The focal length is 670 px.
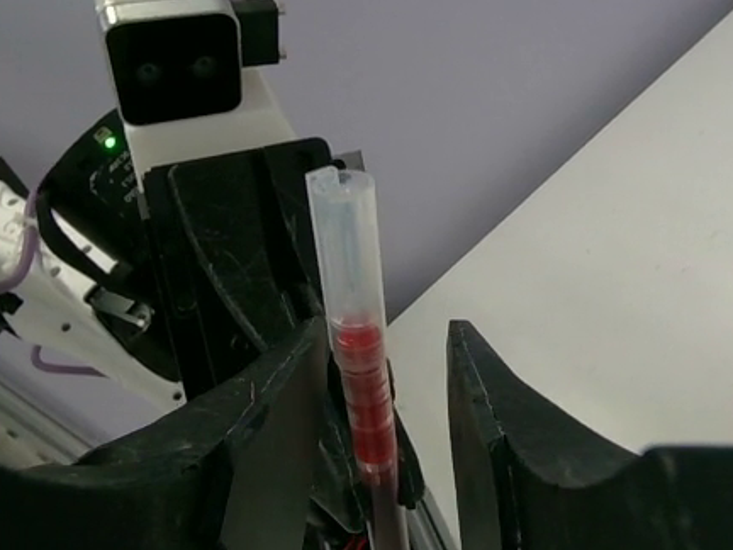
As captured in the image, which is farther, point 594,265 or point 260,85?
point 594,265

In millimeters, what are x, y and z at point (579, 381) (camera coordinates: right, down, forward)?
(166, 82, 510)

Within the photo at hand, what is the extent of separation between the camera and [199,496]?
0.222 feet

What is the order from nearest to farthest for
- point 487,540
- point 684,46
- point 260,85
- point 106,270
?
point 487,540
point 260,85
point 106,270
point 684,46

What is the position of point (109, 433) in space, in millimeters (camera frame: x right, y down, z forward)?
(-303, 187, 812)

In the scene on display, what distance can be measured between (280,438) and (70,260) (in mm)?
317

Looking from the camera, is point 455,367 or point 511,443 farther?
point 455,367

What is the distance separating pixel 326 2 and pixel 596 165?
1.137ft

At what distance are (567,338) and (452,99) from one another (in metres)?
0.348

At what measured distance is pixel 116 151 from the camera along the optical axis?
0.281m

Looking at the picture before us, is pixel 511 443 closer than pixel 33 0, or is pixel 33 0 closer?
pixel 511 443

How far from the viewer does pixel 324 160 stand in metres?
0.222

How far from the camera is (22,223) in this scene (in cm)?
43.0

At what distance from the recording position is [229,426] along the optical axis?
0.088 metres

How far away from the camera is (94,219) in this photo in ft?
0.945

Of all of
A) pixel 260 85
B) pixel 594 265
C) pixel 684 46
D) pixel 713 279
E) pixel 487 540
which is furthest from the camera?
pixel 684 46

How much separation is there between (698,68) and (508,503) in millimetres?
797

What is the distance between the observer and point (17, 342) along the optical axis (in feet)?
2.475

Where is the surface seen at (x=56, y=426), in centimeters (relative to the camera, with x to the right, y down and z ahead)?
(-35.1, 17.2, 78.3)

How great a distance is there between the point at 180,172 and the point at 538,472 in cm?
17.4

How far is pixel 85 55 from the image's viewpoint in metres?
0.668

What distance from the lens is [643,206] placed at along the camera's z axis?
611 mm

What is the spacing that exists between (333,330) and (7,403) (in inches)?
29.44
